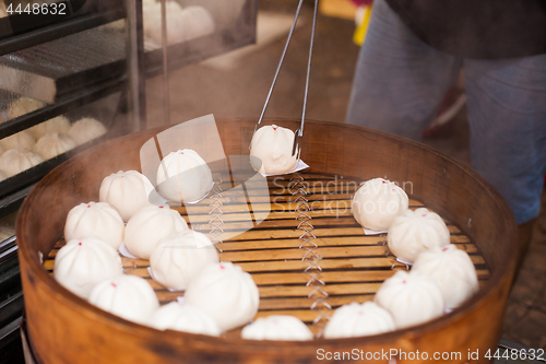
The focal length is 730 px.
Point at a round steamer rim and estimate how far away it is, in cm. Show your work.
Pixel: (265, 345)
Endpoints: (30, 267), (510, 271)
Apparent size = √((510 - 30)² + (271 - 267)²) = 480 px
Real size ≈ 51.9 cm
Depth = focal length × real size / apparent size = 730 × 51.9 / 480 = 78.9 cm
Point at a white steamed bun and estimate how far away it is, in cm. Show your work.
Pixel: (224, 294)
Endpoints: (193, 278), (257, 312)
Apparent size = √((257 - 193)² + (312 - 278)²) = 72 px
Real size ≈ 8.6 cm
Depth = focal length × real size / apparent size = 730 × 8.6 / 72 = 87.2 cm
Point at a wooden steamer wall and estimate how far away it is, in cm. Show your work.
Pixel: (280, 250)
Endpoints: (22, 272), (511, 233)
Apparent size = √((511 - 22)² + (272 - 233)²) = 491 px
Real size ≈ 68.4 cm
Depth = focal length × real size / apparent size = 730 × 68.4 / 491 = 101.7 cm
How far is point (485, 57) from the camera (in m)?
1.291
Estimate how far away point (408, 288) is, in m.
0.889
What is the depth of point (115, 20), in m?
1.282
